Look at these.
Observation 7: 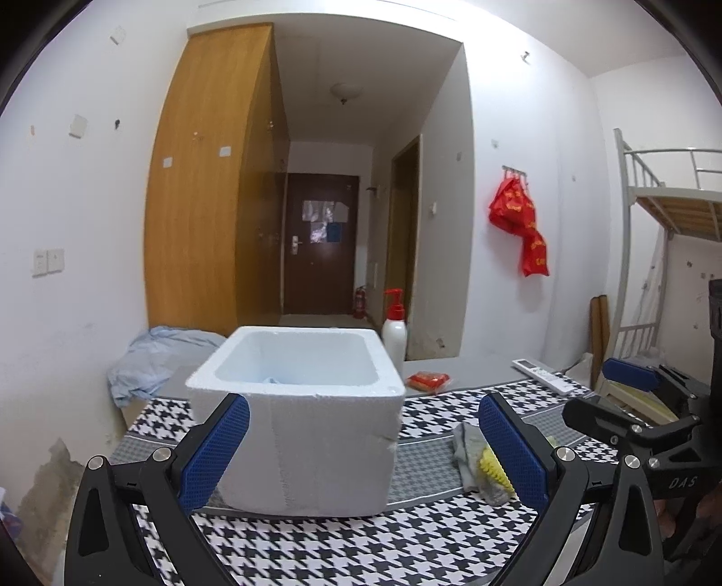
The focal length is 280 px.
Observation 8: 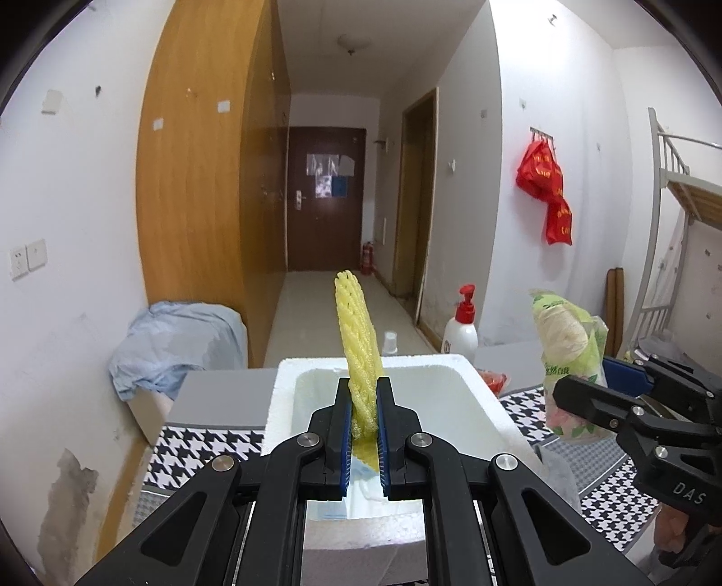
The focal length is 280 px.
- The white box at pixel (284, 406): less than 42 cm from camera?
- Yes.
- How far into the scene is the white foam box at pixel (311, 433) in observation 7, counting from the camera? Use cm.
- 20.1 cm.
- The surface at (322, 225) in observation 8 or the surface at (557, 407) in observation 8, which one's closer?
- The surface at (557, 407) in observation 8.
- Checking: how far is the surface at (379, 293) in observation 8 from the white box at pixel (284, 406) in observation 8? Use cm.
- 297.2 cm.
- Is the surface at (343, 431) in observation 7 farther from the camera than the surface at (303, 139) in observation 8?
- No.
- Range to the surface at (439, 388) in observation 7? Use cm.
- 51.0 cm.
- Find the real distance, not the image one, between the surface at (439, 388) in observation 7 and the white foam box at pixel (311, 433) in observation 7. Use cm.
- 36.6 cm.
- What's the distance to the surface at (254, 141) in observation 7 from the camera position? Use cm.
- 136.9 cm.
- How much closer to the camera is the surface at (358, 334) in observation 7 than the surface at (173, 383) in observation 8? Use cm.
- 49.7 cm.
